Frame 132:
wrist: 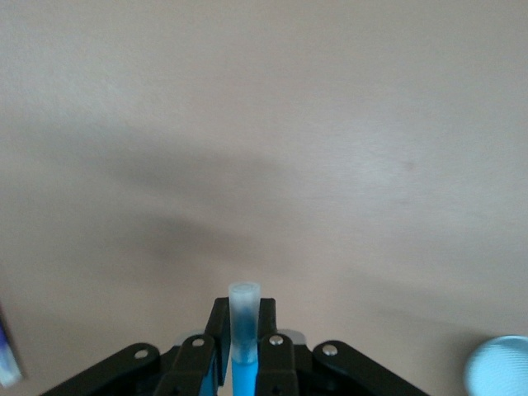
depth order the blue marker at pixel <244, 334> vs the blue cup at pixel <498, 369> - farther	the blue cup
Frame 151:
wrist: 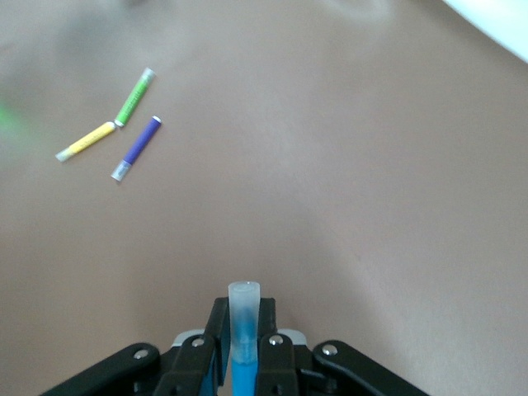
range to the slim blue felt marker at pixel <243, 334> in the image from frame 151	0.15m
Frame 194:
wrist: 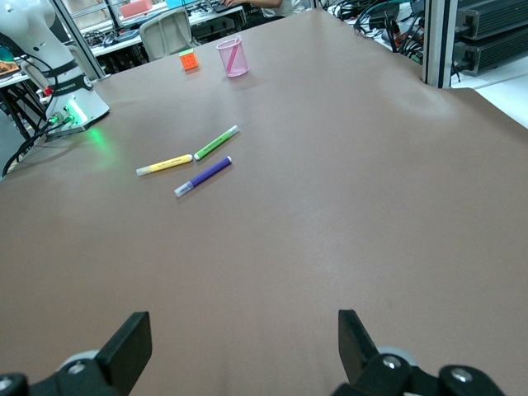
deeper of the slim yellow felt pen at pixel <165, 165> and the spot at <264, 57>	the spot at <264, 57>
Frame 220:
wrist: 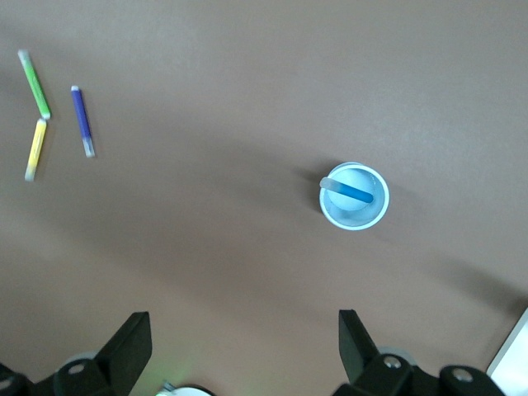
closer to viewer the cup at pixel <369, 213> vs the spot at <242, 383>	the cup at pixel <369, 213>
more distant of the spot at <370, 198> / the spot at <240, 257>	the spot at <240, 257>
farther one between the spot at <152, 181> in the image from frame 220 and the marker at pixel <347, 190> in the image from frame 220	the spot at <152, 181> in the image from frame 220
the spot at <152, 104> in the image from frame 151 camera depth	0.61m
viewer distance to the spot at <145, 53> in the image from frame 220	0.57m
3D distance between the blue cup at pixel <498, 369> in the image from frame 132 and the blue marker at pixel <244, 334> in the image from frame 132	0.29m
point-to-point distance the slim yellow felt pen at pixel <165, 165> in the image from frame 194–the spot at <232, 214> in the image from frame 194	0.26m
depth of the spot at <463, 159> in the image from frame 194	0.49m
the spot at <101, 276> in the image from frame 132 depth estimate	0.31m
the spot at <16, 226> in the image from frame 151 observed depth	0.59m
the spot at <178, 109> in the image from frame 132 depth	0.29m
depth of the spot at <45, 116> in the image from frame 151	0.71m
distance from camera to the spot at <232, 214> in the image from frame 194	0.53m
